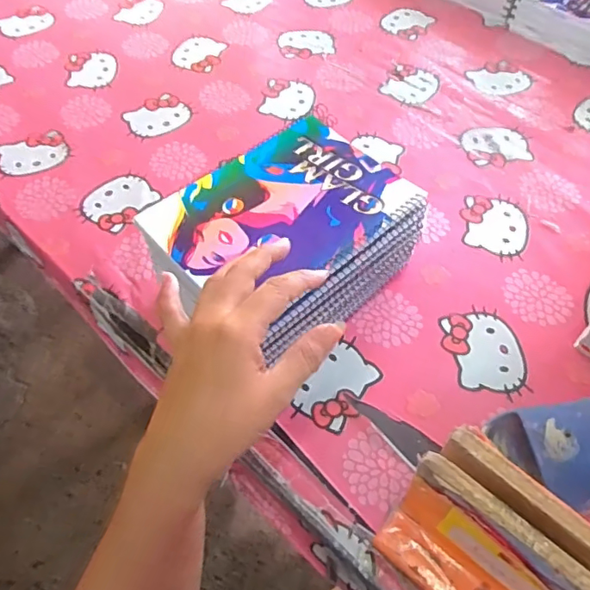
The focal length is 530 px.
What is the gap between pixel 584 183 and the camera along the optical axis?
0.592 m

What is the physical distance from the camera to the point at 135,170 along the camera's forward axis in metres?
0.635

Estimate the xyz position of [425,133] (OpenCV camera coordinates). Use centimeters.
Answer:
(16.5, -20.2, 65.3)

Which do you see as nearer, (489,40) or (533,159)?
(533,159)

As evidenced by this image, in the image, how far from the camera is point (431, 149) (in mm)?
637

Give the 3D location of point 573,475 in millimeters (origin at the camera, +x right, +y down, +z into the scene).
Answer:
(198, 128, 361)

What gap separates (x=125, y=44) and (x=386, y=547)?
74.4 cm

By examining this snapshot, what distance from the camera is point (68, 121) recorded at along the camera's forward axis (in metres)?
0.681

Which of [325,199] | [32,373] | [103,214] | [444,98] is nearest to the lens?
[325,199]

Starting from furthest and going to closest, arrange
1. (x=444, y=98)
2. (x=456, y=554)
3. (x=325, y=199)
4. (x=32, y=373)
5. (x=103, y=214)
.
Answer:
(x=32, y=373), (x=444, y=98), (x=103, y=214), (x=325, y=199), (x=456, y=554)

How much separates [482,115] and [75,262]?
0.512 metres

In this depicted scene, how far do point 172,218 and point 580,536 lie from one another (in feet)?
1.187

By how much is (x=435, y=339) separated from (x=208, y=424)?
27.9 cm

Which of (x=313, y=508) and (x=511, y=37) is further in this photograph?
(x=511, y=37)

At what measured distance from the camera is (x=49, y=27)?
816 mm

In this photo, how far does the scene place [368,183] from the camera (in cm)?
45.6

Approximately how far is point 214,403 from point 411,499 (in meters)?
0.199

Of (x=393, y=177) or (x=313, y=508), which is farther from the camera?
(x=393, y=177)

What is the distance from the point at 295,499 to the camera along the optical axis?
1.346 ft

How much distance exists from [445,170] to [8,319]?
1379 millimetres

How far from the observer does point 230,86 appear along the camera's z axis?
2.352ft

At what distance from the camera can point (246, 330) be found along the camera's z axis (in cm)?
28.6

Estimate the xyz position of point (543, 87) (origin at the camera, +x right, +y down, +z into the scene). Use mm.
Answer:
(335, -279, 694)
